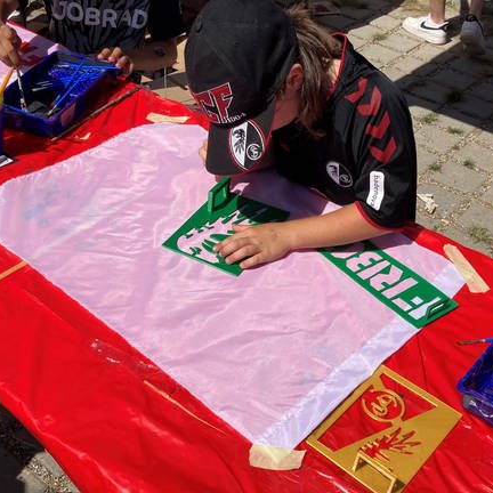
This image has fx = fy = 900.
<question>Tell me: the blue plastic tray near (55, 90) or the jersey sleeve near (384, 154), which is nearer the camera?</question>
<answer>The jersey sleeve</answer>
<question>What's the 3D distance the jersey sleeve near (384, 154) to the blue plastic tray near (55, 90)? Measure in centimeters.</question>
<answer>About 81 cm</answer>
